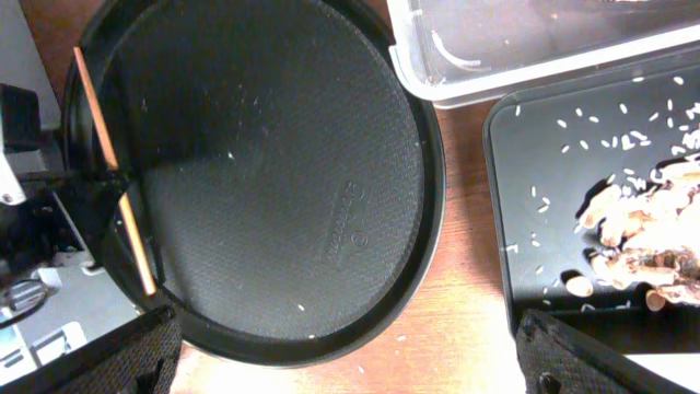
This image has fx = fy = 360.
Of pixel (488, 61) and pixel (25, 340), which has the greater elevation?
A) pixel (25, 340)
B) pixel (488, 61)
A)
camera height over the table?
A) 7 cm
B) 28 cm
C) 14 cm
B)
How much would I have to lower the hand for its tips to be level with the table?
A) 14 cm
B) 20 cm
B)
